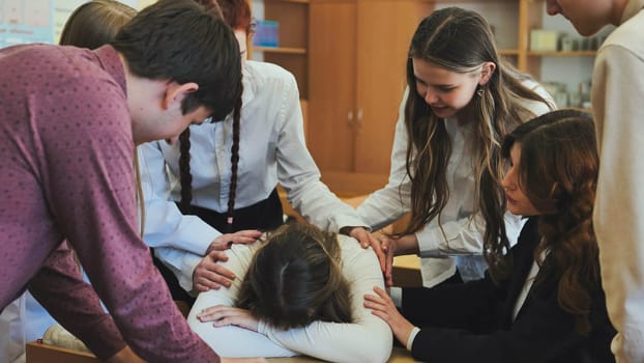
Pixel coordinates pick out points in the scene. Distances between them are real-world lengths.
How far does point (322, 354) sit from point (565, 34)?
15.1 ft

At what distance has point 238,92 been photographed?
1.22m

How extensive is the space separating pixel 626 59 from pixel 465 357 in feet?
2.28

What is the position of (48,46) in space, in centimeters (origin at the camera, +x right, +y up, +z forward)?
(-39, 19, 108)

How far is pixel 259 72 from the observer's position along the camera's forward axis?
6.69ft

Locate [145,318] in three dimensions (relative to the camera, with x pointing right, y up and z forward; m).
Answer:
(-0.27, -0.21, 1.14)

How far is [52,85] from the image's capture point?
1.01 metres

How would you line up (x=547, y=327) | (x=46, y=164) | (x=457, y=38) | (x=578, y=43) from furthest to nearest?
1. (x=578, y=43)
2. (x=457, y=38)
3. (x=547, y=327)
4. (x=46, y=164)

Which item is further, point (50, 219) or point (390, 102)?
point (390, 102)

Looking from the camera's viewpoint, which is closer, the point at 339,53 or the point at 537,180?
the point at 537,180

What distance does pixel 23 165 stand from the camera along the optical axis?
1018mm

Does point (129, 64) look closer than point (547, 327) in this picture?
Yes

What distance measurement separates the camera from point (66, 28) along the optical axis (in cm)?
175

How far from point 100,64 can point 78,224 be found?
0.76 feet

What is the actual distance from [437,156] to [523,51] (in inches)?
149

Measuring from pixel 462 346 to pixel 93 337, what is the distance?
709 mm

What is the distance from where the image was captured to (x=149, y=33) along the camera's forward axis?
111cm

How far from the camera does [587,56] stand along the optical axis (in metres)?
5.59

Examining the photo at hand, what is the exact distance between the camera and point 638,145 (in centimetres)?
105

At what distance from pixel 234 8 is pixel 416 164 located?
63 centimetres

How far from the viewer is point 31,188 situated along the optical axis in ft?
3.38

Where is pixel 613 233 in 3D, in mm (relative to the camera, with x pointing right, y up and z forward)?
(418, -75, 1091)

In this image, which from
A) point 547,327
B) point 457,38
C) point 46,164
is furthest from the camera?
point 457,38
